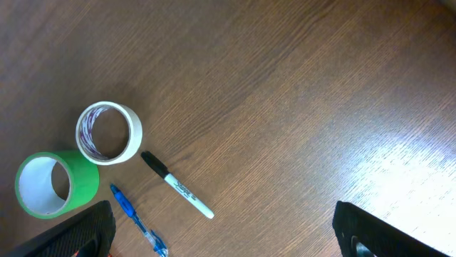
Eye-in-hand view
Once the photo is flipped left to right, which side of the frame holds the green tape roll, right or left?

right

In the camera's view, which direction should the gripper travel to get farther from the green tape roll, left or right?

right

